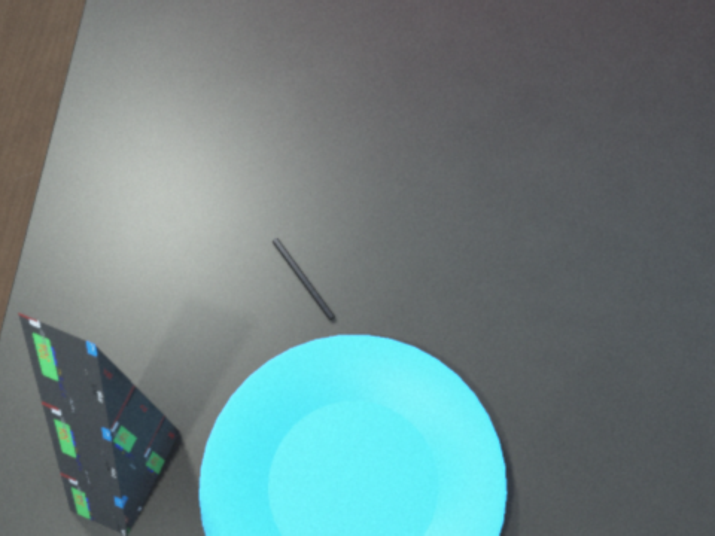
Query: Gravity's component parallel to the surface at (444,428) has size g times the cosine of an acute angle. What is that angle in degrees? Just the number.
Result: 70
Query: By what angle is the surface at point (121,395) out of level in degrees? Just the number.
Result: 90
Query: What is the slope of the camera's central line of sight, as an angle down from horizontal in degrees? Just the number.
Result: 68
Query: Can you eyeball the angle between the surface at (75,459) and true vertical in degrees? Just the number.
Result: 21
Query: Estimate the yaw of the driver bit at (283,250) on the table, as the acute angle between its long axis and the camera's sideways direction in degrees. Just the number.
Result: 55
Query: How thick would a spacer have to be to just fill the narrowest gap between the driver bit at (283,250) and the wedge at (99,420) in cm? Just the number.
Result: 12.5
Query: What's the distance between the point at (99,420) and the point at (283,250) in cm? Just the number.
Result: 21.0
